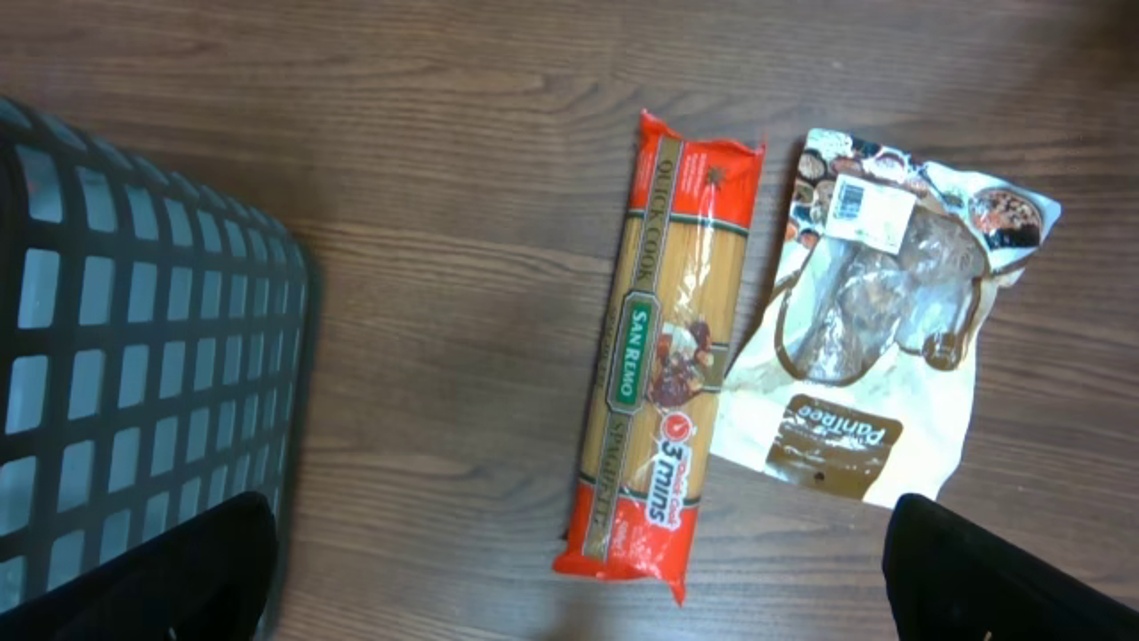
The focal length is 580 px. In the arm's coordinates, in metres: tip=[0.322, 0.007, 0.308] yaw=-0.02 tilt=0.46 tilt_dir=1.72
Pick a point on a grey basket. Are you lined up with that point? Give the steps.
Grey basket: at (155, 283)
Spot straight below the gripper: (608, 374)
Offset right in the picture ≈ -0.191 m
Offset up in the picture ≈ 0.048 m
Picture right, in the arm's axes = (cos(yaw), sin(yaw)) = (cos(-0.02), sin(-0.02)) = (1.000, -0.020)
Picture up, in the arm's axes = (-sin(yaw), cos(yaw)) = (0.020, 1.000)
Move = offset right · picture right + offset up · picture up = -0.191 · (1.000, -0.020) + 0.048 · (0.020, 1.000) = (-0.190, 0.052) m
New position = tip + move = (0.322, 0.007) + (-0.190, 0.052) = (0.132, 0.059) m
Distance to move = √((-0.190)² + 0.052²) = 0.197 m
Lined up (within 0.02 m)? 0.197 ≥ 0.02, so no
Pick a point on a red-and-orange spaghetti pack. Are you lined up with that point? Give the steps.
Red-and-orange spaghetti pack: at (662, 358)
Spot straight below the gripper: (608, 374)
Offset right in the picture ≈ 0.035 m
Offset up in the picture ≈ 0.011 m
Picture right, in the arm's axes = (cos(yaw), sin(yaw)) = (cos(-0.02), sin(-0.02)) = (1.000, -0.020)
Picture up, in the arm's axes = (-sin(yaw), cos(yaw)) = (0.020, 1.000)
Move = offset right · picture right + offset up · picture up = 0.035 · (1.000, -0.020) + 0.011 · (0.020, 1.000) = (0.035, 0.010) m
New position = tip + move = (0.322, 0.007) + (0.035, 0.010) = (0.357, 0.017) m
Distance to move = √(0.035² + 0.010²) = 0.036 m
Lined up (within 0.02 m)? 0.036 ≥ 0.02, so no
